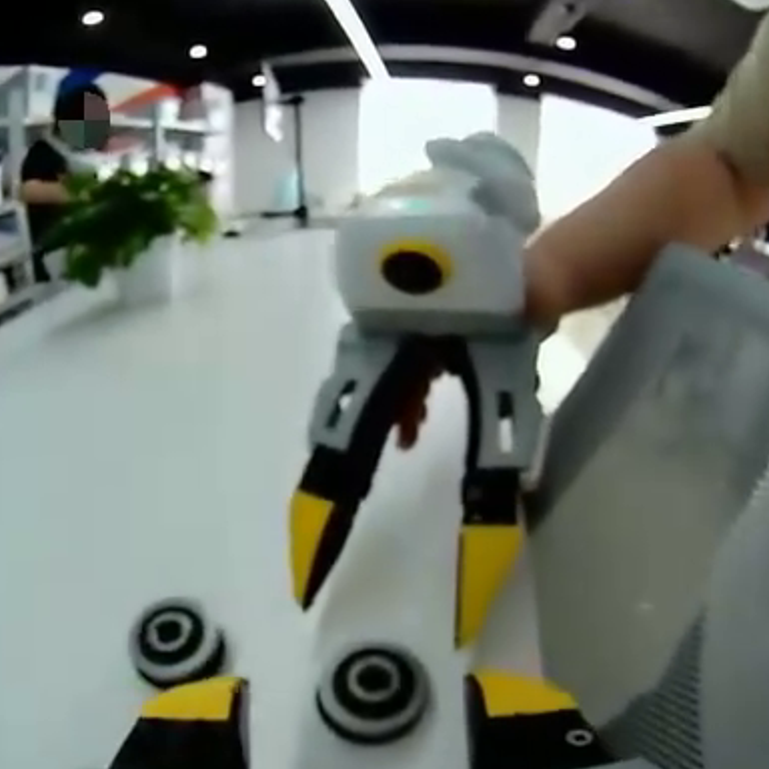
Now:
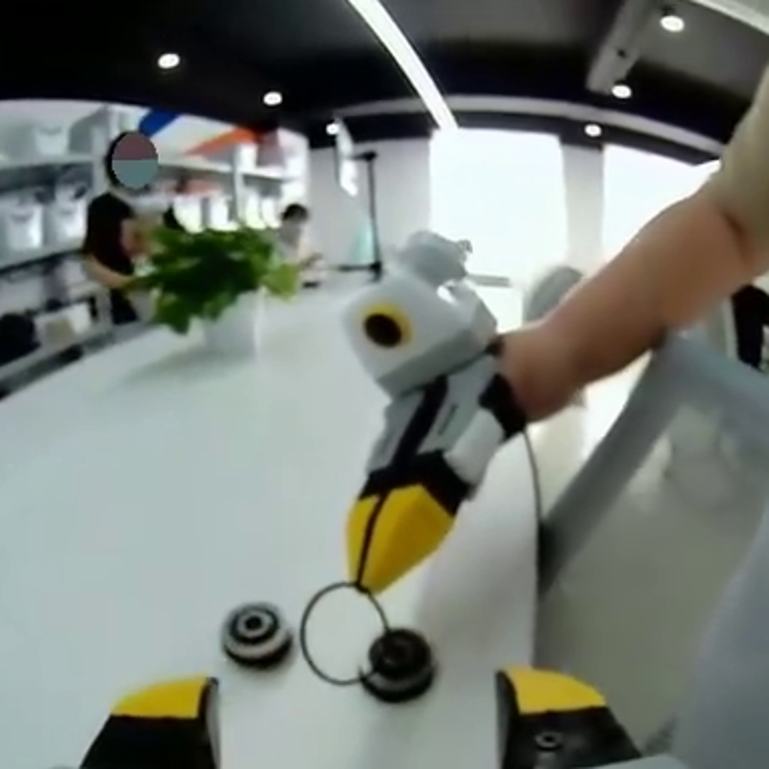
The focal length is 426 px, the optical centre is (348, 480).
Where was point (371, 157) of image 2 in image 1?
[298, 102]
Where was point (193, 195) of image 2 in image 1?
[113, 152]
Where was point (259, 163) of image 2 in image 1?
[181, 117]
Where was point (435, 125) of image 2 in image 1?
[367, 74]
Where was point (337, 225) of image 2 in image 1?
[259, 174]
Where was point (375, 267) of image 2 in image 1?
[300, 213]
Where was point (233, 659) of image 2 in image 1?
[146, 680]
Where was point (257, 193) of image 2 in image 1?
[178, 147]
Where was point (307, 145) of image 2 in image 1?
[232, 98]
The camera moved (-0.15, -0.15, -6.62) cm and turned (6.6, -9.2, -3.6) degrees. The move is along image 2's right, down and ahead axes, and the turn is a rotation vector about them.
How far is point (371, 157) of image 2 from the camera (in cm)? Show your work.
Same point in image 1: (298, 102)
Lens distortion: too large to triangulate
Depth ≈ 171.8 cm
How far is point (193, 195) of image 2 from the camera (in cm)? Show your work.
Same point in image 1: (113, 152)
Lens distortion: too large to triangulate
Depth ≈ 277.5 cm
